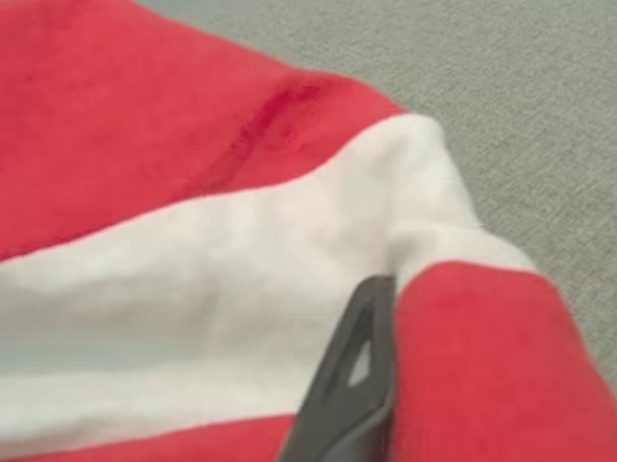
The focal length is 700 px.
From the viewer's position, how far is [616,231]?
0.601 feet

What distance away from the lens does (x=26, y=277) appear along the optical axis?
15.3 cm

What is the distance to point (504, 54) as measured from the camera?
0.822 ft

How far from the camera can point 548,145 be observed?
0.694ft

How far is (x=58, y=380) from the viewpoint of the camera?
15.1 cm

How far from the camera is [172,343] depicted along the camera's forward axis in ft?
0.485

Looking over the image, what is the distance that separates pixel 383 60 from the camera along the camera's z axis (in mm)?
251

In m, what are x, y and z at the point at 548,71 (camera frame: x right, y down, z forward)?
(0.085, -0.057, 0.241)

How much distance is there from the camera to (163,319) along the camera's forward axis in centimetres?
14.7

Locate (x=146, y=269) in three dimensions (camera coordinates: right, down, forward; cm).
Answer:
(-3.3, 0.8, 14.7)

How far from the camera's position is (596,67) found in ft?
0.785

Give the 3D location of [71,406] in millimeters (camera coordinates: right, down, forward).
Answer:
(-48, 36, 145)
